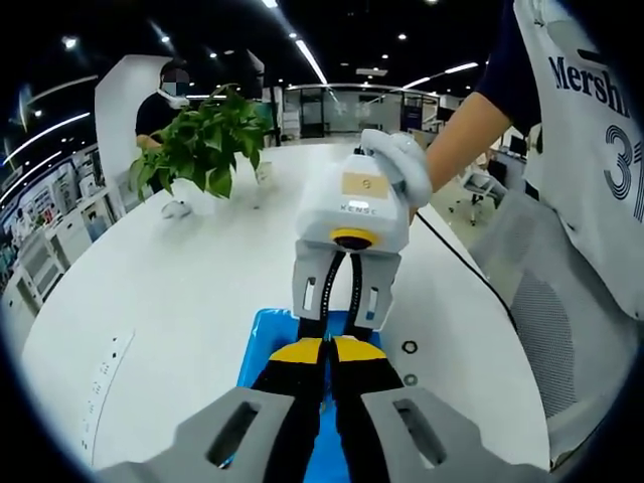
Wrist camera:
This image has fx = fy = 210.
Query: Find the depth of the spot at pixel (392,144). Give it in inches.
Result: 5.0 in.
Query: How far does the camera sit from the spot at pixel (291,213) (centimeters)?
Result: 51.3 cm.
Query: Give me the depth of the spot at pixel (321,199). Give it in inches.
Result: 4.8 in.
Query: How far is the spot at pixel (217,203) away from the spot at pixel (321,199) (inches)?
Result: 23.2 in.
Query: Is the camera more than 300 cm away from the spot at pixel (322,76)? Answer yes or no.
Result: Yes.
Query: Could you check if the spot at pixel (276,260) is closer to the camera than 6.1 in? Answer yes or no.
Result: No.
